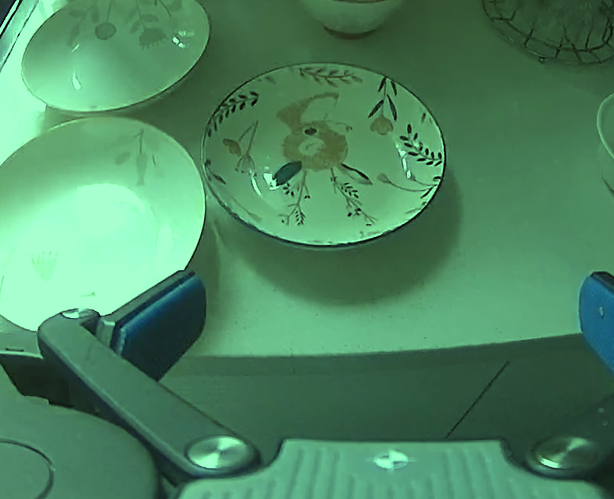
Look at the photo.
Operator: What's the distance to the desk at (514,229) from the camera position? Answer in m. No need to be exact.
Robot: 0.44
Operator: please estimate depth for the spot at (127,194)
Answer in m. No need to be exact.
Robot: 0.45
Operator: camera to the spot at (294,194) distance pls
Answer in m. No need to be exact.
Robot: 0.45
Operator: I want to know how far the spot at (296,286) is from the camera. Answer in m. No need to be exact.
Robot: 0.41
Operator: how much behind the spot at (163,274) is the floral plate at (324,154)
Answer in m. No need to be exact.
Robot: 0.06
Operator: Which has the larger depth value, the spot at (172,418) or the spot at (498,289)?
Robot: spot at (498,289)
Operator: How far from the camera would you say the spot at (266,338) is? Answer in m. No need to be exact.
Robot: 0.39
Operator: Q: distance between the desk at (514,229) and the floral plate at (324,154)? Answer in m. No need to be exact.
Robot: 0.16
